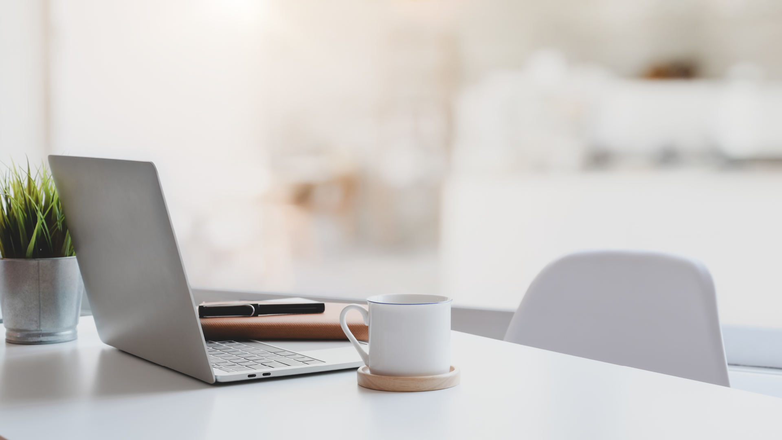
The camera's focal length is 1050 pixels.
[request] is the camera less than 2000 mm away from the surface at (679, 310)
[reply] yes
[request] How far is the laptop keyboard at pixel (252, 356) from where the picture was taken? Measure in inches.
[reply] 46.9 in
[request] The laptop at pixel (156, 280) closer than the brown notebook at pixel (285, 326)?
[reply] yes
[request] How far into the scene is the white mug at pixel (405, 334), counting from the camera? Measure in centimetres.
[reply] 107.3 cm
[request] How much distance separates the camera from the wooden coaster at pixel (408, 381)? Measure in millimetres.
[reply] 1066 mm
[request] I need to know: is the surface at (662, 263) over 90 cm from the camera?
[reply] yes
